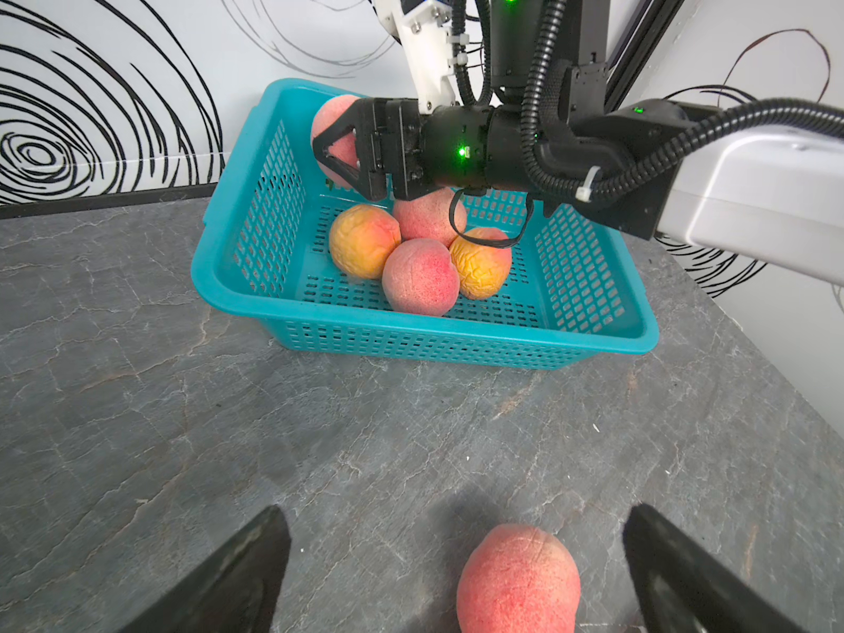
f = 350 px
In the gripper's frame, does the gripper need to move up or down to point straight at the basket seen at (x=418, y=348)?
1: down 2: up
1
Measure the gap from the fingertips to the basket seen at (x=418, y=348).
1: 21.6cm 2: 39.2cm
1
